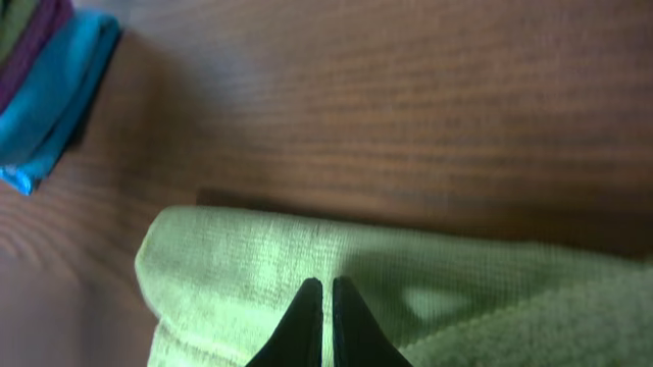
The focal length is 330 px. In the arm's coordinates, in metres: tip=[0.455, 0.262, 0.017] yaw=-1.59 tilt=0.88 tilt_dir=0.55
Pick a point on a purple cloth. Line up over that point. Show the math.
Purple cloth: at (18, 67)
Where the gripper would land: (362, 299)
Gap right in the image ≈ -0.251 m
Gap up in the image ≈ 0.153 m
Image right, in the arm's axes = (cos(yaw), sin(yaw)) = (cos(-1.59), sin(-1.59)) = (-0.019, -1.000)
Image up, in the arm's axes = (-sin(yaw), cos(yaw)) = (1.000, -0.019)
Move = gap right × image right + gap up × image up = -0.251 × (-0.019, -1.000) + 0.153 × (1.000, -0.019) = (0.158, 0.248) m
New position = tip + move = (0.455, 0.262) + (0.158, 0.248) = (0.613, 0.510) m
Length of the move = √(0.158² + 0.248²) = 0.294 m
Lined up before the move (within 0.02 m)? 0.294 ≥ 0.02, so no
